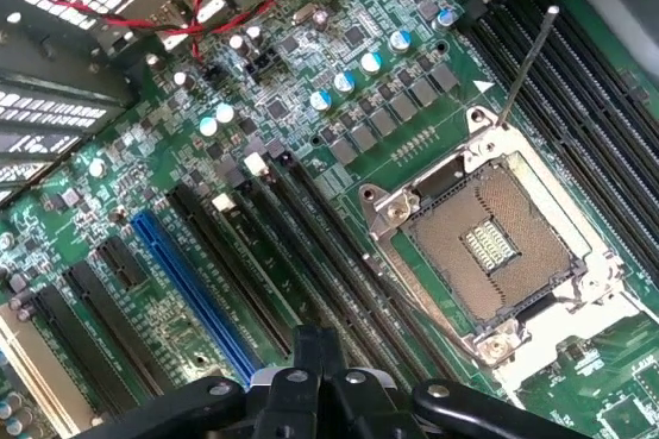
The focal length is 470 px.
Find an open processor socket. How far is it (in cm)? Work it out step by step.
Position in the image: (493, 252)
Edges: (424, 307), (570, 195)
Span in pixels = sqrt((570 - 424)**2 + (307 - 195)**2) = 184 px
Real span ~ 7.7 cm
Depth = focal length * real span / span in pixels = 470 * 7.7 / 184 = 19.7 cm
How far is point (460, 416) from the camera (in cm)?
9.1
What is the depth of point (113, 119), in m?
0.216
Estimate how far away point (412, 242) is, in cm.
20.1
